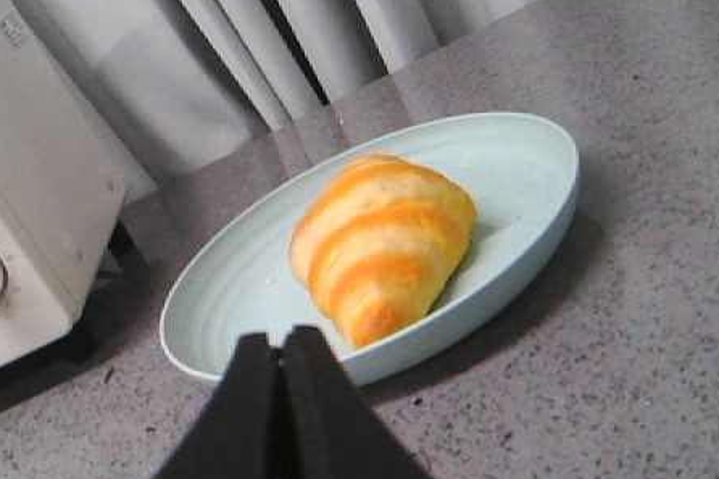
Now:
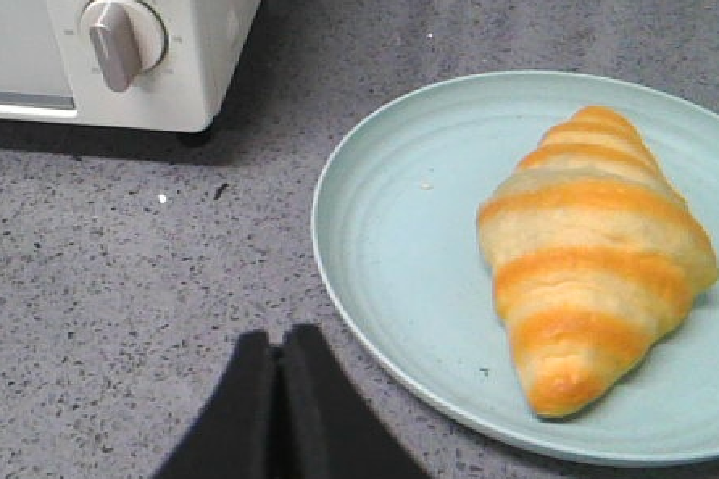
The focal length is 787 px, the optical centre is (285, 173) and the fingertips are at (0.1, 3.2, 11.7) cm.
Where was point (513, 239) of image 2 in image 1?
[305, 251]
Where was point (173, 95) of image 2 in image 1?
[30, 309]
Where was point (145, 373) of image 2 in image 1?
out of view
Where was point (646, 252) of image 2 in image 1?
[391, 201]
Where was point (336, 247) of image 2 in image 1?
[197, 351]
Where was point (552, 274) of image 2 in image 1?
[333, 253]
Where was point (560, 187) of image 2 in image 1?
[320, 200]
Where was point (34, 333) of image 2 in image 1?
out of view
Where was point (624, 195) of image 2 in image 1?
[359, 176]
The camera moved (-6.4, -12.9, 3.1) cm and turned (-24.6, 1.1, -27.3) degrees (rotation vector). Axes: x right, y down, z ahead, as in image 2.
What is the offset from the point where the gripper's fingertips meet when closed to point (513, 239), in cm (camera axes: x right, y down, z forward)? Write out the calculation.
In image 1: (305, 251)
Lens distortion: small
With the camera's turn undone = (305, 251) rotated by (24.6, -1.1, 27.3) degrees = (334, -87)
Parallax in y = -87 − 239 = -326 px
Pixels from centre = -87 − 173 = -260 px
Depth = (focal length × move down − pixels from centre × move ahead) / parallax = (787 × (-12.9) − (-260) × 3.1) / (-326) = (-10152.3 − (-806)) / (-326) = -9346.3 / (-326) = 28.7 cm
Right of the camera = (x − centre x) × depth / focal length = (513 − 285) × 28.7 / 787 = 8.3 cm
Down from the camera = (y − centre y) × depth / focal length = (239 − 173) × 28.7 / 787 = 2.4 cm
Offset = (right, down, depth) − fingertips = (8.3, 2.4, 28.7) − (0.1, 3.2, 11.7) = (8.2, -0.8, 17.0) cm
Would the fingertips close on that exact spot? no
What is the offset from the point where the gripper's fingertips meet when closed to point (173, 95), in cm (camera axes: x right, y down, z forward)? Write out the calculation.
In image 1: (30, 309)
Lens distortion: small
With the camera's turn undone = (30, 309) rotated by (24.6, -1.1, 27.3) degrees = (47, -169)
Parallax in y = -169 − 95 = -264 px
Pixels from centre = -169 − 173 = -342 px
Depth = (focal length × move down − pixels from centre × move ahead) / parallax = (787 × (-12.9) − (-342) × 3.1) / (-264) = (-10152.3 − (-1060.2)) / (-264) = -9092.1 / (-264) = 34.4 cm
Right of the camera = (x − centre x) × depth / focal length = (173 − 285) × 34.4 / 787 = -4.9 cm
Down from the camera = (y − centre y) × depth / focal length = (95 − 173) × 34.4 / 787 = -3.4 cm
Offset = (right, down, depth) − fingertips = (-4.9, -3.4, 34.4) − (0.1, 3.2, 11.7) = (-5.0, -6.6, 22.7) cm
Would the fingertips close on that exact spot? no
